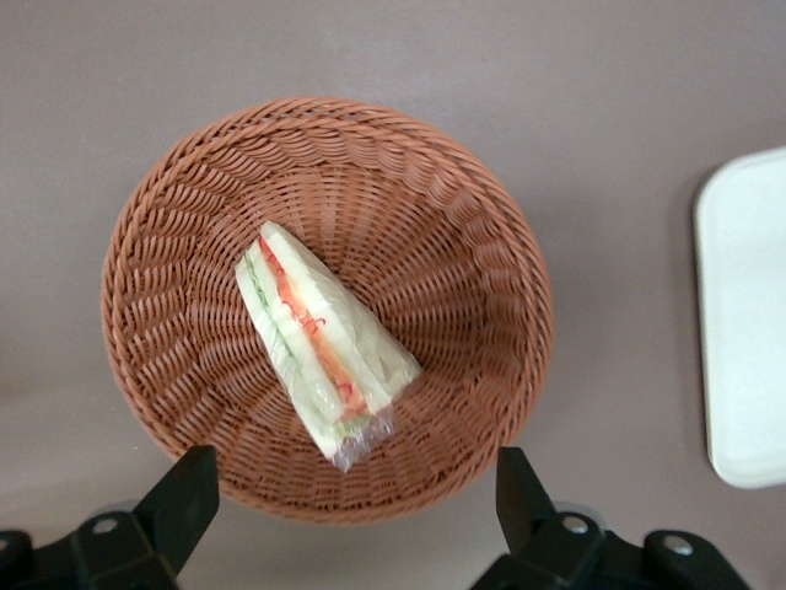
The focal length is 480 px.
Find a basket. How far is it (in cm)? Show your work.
Location: (455, 246)
Edge pixels: (140, 184), (515, 434)
Apparent span = √((515 − 140)² + (434 − 184)²) = 451 px
True span ≈ 28.8 cm
Distance from the camera = focal length × true span ÷ apparent span = 480 × 28.8 ÷ 451 = 30.7 cm
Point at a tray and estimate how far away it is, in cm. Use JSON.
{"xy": [742, 318], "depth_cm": 35.8}
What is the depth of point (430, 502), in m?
0.343
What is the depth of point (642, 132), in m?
0.323
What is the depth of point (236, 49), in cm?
31.1
